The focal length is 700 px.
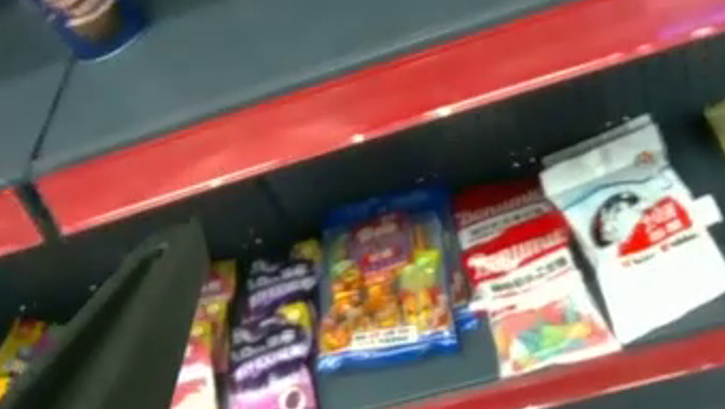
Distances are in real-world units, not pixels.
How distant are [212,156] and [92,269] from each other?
0.635 meters

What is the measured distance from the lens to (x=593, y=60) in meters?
0.413

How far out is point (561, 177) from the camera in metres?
0.788

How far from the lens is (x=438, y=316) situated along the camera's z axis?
0.765 m

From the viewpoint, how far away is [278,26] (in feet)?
1.647

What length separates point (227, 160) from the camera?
0.466m

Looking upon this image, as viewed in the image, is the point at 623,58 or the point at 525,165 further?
the point at 525,165

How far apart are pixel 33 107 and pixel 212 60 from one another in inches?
6.42

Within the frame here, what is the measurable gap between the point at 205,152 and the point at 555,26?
229mm

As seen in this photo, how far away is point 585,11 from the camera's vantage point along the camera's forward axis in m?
0.405

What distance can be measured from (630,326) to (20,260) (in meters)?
0.810

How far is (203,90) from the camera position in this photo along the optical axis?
476 millimetres

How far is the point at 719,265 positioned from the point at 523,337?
0.215m

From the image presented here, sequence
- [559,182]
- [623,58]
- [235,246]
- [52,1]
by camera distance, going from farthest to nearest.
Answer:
[235,246] > [559,182] > [52,1] > [623,58]

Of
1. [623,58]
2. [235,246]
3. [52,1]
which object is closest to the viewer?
[623,58]

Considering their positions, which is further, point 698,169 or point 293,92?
point 698,169

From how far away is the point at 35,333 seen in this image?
103.6 cm

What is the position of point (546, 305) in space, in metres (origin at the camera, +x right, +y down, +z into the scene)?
(0.196, 0.108, 0.728)

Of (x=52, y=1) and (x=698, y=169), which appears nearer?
(x=52, y=1)

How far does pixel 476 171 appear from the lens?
2.955 ft

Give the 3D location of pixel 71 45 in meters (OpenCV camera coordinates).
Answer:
(-0.221, -0.119, 0.579)

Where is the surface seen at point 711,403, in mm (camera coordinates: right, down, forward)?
(523, 299, 991)

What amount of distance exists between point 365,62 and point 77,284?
2.488 ft
